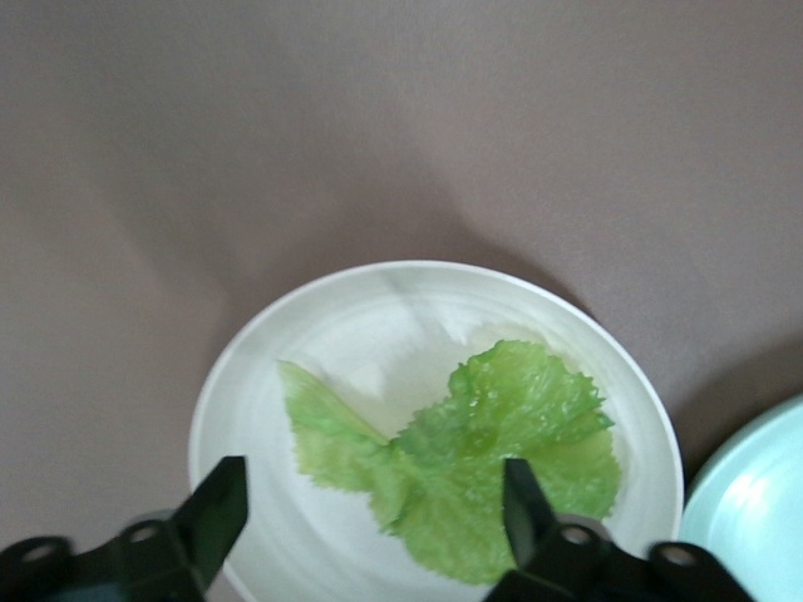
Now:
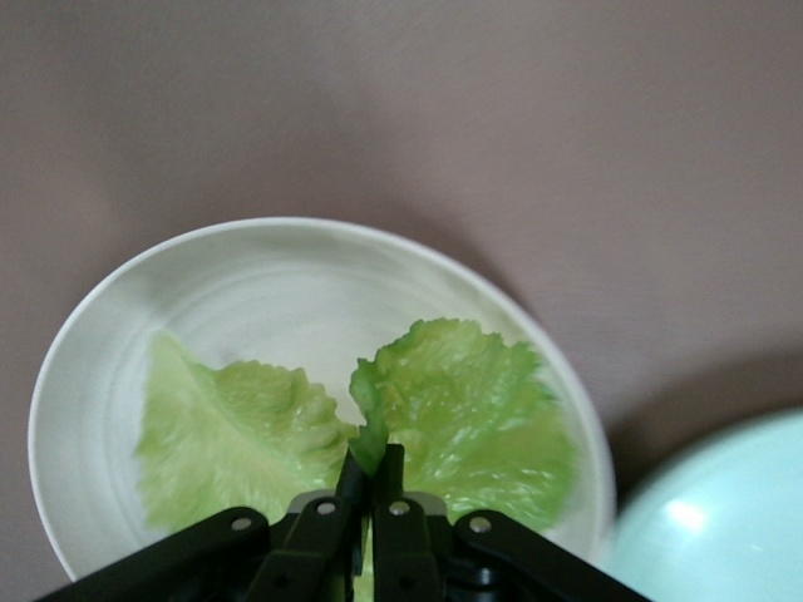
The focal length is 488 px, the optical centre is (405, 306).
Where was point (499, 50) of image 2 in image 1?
[547, 104]
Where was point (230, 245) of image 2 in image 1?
[342, 287]
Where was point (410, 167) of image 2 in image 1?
[481, 206]
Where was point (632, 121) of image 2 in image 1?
[668, 147]
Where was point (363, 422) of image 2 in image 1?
[459, 423]
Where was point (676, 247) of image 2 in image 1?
[719, 249]
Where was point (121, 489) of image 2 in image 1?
[259, 497]
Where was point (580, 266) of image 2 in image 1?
[634, 273]
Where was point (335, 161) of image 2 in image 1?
[417, 208]
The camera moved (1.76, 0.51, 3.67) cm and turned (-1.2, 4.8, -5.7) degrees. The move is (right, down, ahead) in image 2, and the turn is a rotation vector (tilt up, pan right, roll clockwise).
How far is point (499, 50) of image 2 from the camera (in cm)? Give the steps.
Match in image 1: (547, 104)
Lens distortion: small
Without the rotation = (547, 104) rotated by (1.2, -4.8, 5.7) degrees = (524, 110)
Parallax in y = 110 - 50 = 60 px
Pixels from centre = 110 - 306 = -196 px
Depth = (focal length · move down - pixels from centre · move ahead) / parallax = (488 · 0.51 - (-196) · 3.67) / 60 = (248.88 - (-719.32)) / 60 = 968.2 / 60 = 16.1 cm
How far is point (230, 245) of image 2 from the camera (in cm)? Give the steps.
Match in image 1: (342, 287)
Lens distortion: small
Without the rotation = (342, 287) rotated by (1.2, -4.8, 5.7) degrees = (303, 268)
Parallax in x = 303 - 230 = 73 px
Pixels from centre = 303 - 405 = -102 px
Depth = (focal length · move right - pixels from centre · move ahead) / parallax = (488 · 1.76 - (-102) · 3.67) / 73 = (858.88 - (-374.34)) / 73 = 1233.22 / 73 = 16.9 cm
